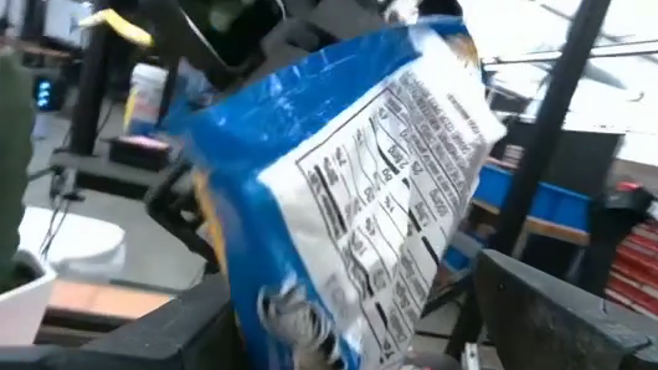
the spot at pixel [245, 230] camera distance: 6 cm.
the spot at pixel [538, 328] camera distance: 8 cm.
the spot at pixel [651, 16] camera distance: 341 cm.
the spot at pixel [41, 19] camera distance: 450 cm.
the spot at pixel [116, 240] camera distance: 133 cm.
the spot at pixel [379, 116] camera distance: 8 cm.
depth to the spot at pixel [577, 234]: 208 cm.
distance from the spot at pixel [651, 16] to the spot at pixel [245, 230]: 459 cm.
